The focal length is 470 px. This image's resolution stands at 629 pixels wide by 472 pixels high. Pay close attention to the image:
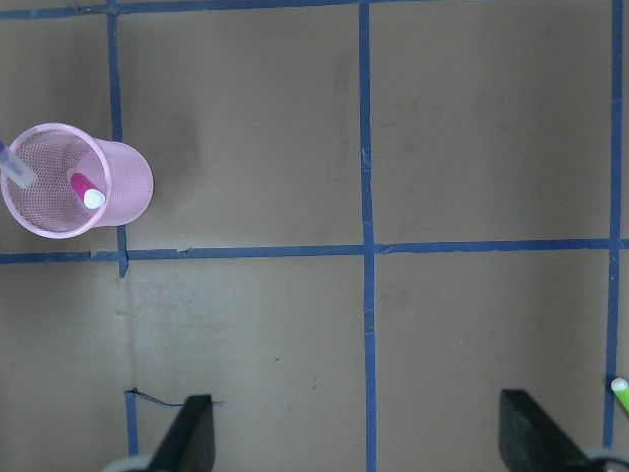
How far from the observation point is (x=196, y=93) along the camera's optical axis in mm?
456

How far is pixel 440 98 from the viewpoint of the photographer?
17.61 inches

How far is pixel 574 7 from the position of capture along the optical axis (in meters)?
0.43

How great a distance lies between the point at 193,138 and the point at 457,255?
283mm

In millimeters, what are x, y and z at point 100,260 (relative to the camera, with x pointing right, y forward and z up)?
(-215, 475, -25)

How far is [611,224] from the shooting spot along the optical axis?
0.45m

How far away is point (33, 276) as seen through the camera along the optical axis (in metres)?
0.48

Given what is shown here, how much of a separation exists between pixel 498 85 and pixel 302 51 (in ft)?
0.62

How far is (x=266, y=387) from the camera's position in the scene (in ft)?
1.58

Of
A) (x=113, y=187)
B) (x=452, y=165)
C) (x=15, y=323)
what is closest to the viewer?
(x=113, y=187)

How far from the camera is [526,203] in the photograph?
45.3cm

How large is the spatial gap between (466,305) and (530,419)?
353 millimetres

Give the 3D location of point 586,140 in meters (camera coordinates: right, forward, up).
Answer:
(0.259, 0.445, 0.091)

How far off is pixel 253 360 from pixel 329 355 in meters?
0.08

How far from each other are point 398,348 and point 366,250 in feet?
0.34

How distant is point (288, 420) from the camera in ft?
1.58

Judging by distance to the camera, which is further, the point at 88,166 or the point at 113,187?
the point at 88,166

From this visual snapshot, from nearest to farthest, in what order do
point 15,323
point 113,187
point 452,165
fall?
point 113,187
point 452,165
point 15,323

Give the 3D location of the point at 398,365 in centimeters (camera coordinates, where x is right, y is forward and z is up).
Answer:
(8.5, 47.3, -13.0)

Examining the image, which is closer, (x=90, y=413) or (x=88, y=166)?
(x=88, y=166)

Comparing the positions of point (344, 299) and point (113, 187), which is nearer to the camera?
point (113, 187)

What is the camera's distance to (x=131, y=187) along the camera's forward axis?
1.355ft

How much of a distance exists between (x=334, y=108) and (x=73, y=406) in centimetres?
40.5
